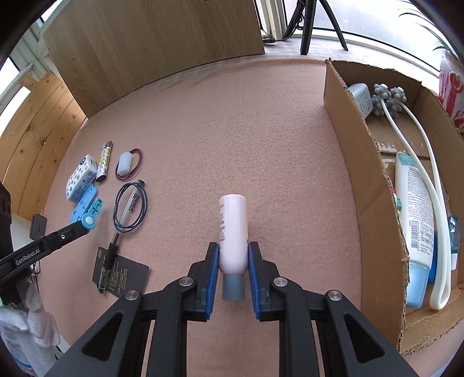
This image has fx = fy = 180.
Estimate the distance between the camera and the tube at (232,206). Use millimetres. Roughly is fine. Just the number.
120
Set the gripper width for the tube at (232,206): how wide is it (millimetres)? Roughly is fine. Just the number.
18
